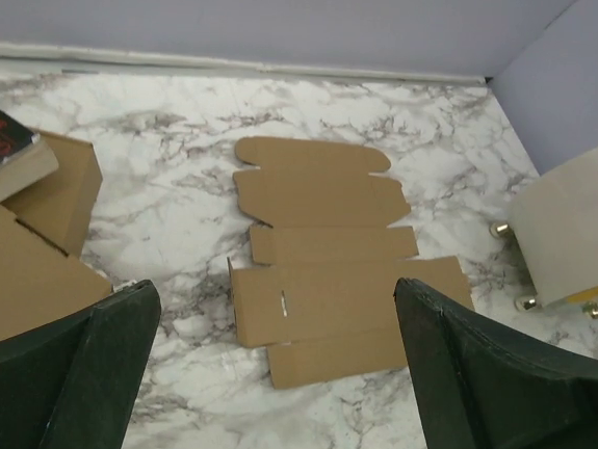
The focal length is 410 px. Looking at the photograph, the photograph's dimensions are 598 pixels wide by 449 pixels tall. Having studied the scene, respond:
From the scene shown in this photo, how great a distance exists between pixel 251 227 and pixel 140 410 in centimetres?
23.1

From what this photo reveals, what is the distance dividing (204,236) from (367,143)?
0.314 metres

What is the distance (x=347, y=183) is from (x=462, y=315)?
1.632 feet

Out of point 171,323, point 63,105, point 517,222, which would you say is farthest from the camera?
point 517,222

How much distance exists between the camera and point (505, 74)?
0.893m

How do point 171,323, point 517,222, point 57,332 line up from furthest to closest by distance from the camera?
1. point 517,222
2. point 171,323
3. point 57,332

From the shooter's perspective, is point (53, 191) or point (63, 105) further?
point (63, 105)

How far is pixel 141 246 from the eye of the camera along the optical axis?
43.9cm

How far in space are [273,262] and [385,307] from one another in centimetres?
16.1

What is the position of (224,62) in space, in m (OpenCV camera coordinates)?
(-0.110, -0.237, 0.602)

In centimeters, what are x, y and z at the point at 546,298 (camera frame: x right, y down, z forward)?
(34.7, 10.4, 56.4)

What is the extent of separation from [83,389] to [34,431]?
0.018 metres

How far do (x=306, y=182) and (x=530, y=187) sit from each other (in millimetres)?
321

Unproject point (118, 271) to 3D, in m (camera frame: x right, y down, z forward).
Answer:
(-0.187, 0.049, 0.418)

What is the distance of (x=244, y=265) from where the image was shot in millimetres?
477

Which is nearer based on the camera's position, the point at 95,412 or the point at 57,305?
the point at 95,412

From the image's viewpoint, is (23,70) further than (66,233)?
Yes

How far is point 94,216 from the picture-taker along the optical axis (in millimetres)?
433

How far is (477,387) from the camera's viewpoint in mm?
85

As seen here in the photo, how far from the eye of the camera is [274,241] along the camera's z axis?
50.5cm

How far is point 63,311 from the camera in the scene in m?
0.300

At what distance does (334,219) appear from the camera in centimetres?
55.6

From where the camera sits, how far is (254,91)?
23.65 inches
